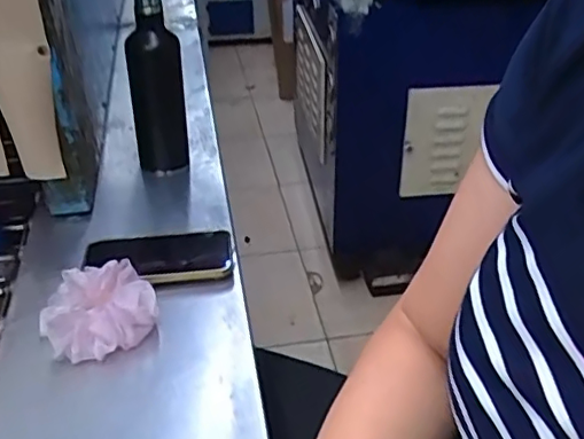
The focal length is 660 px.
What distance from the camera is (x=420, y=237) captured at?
2.043m

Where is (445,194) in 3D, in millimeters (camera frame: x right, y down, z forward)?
(459, -75, 1944)

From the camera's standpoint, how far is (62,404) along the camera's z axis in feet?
1.969

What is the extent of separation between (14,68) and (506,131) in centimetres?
61.2

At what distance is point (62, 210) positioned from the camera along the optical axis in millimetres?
834

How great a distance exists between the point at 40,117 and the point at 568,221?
766 millimetres

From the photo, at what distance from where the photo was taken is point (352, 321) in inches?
72.75

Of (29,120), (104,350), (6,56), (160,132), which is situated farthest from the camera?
(160,132)

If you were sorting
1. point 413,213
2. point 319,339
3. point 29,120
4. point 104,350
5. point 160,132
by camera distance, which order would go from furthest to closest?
point 413,213
point 319,339
point 160,132
point 29,120
point 104,350

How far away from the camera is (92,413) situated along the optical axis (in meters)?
0.593

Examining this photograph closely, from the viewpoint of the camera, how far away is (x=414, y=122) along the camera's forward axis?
1711 mm

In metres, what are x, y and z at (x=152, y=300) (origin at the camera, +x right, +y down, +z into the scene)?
(-0.140, 0.081, 0.661)

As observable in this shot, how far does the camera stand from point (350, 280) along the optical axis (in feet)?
6.457

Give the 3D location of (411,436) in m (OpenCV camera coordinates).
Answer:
(0.069, 0.126, 0.382)

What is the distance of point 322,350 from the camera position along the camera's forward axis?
5.776 ft

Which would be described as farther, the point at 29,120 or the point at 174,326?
the point at 29,120

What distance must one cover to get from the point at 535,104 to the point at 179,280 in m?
0.502

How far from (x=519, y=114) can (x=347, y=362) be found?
150.2 cm

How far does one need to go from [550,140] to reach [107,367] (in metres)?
0.489

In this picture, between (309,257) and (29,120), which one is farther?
(309,257)

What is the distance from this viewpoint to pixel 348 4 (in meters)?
1.614

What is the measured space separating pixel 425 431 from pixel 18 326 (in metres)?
0.458

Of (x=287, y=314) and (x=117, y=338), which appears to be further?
(x=287, y=314)
